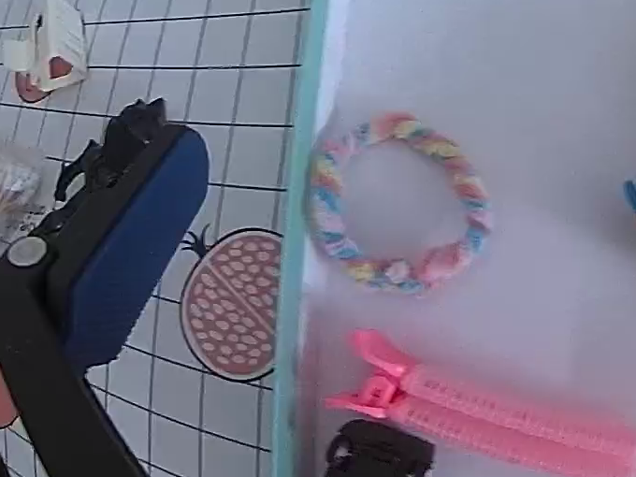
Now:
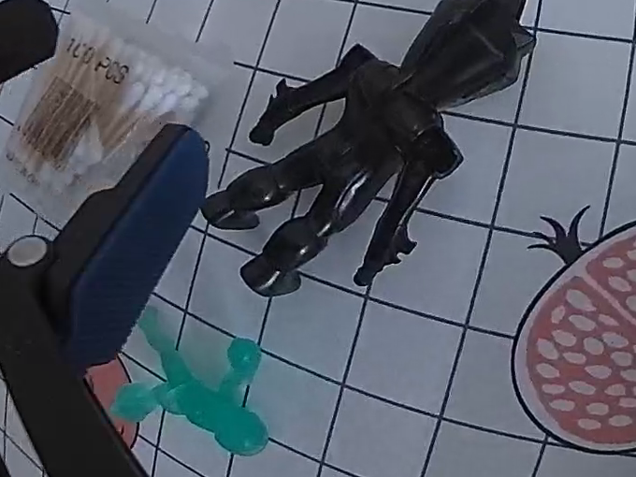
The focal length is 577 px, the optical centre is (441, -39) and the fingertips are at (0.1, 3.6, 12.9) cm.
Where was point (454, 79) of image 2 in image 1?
[125, 154]
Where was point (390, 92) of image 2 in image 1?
[95, 162]
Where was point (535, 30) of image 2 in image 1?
[184, 123]
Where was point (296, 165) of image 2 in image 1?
[69, 208]
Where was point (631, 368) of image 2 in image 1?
[239, 323]
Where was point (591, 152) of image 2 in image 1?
[210, 192]
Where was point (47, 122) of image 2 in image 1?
out of view
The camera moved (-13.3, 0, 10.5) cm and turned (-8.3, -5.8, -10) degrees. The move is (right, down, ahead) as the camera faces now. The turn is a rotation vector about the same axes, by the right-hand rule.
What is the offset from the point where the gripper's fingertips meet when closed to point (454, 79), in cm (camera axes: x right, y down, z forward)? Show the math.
Same point in image 1: (125, 154)
Lens distortion: too large to triangulate
Depth ≈ 14.1 cm
Right of the camera = (x - centre x) * depth / focal length = (454 - 441) * 14.1 / 577 = 0.3 cm
Down from the camera = (y - centre y) * depth / focal length = (79 - (-39)) * 14.1 / 577 = 2.9 cm
Offset = (right, down, depth) - fingertips = (0.3, 2.9, 14.1) - (0.1, 3.6, 12.9) = (0.2, -0.7, 1.2) cm
Between the fingers? maybe
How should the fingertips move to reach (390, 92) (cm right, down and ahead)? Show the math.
Same point in image 1: (95, 162)
Lens distortion: too large to triangulate
Depth ≈ 13.8 cm
Right of the camera = (x - centre x) * depth / focal length = (390 - 441) * 13.8 / 577 = -1.2 cm
Down from the camera = (y - centre y) * depth / focal length = (92 - (-39)) * 13.8 / 577 = 3.1 cm
Offset = (right, down, depth) - fingertips = (-1.2, 3.1, 13.8) - (0.1, 3.6, 12.9) = (-1.3, -0.5, 0.9) cm
Between the fingers? maybe
